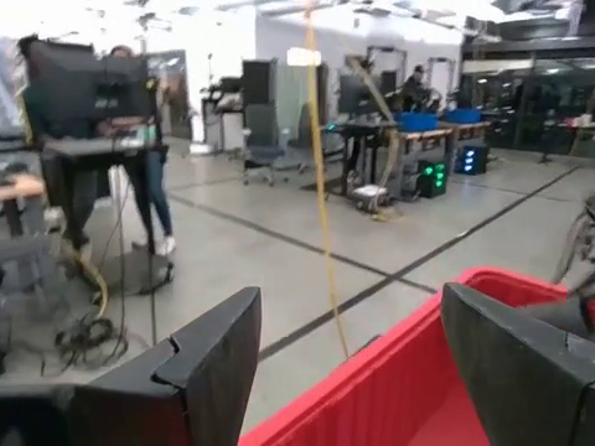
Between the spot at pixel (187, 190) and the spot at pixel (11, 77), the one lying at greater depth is the spot at pixel (187, 190).
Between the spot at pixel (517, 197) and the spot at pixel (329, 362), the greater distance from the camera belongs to the spot at pixel (517, 197).
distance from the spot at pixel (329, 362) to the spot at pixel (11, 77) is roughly 2.56 m
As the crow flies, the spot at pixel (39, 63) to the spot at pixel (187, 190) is 3.03 m.
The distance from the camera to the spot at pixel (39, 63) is 2.25 m.
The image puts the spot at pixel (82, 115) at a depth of 2.41 m.
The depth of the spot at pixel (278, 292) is 2.74 m.
